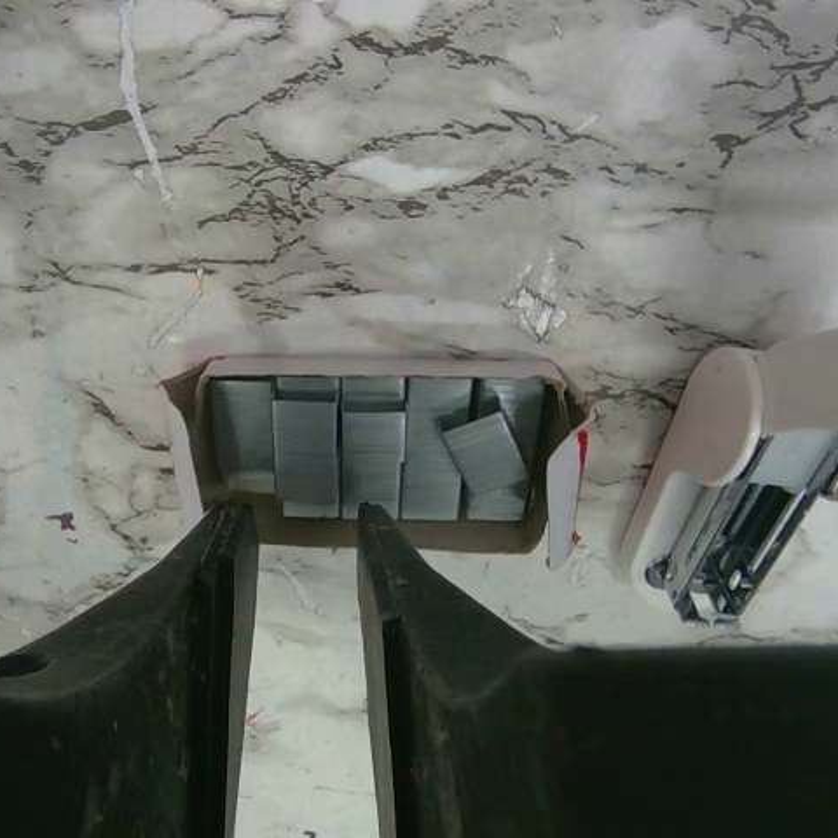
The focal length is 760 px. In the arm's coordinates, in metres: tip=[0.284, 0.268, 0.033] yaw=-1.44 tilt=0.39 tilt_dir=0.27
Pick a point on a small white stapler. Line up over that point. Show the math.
Small white stapler: pixel (796, 411)
Spot straight below the gripper: (309, 489)
Error right in the picture ≈ 0.080 m
Error up in the picture ≈ 0.032 m
Picture right, in the arm's axes = (cos(yaw), sin(yaw)) = (cos(-1.44), sin(-1.44)) = (0.130, -0.991)
Picture up, in the arm's axes = (-sin(yaw), cos(yaw)) = (0.991, 0.130)
Move = error right × picture right + error up × picture up = 0.080 × (0.130, -0.991) + 0.032 × (0.991, 0.130) = (0.042, -0.075) m
Target = tip + move = (0.284, 0.268) + (0.042, -0.075) = (0.326, 0.193) m
Distance to move = √(0.042² + (-0.075)²) = 0.086 m
Already lined up (within 0.02 m)? 0.086 ≥ 0.02, so no
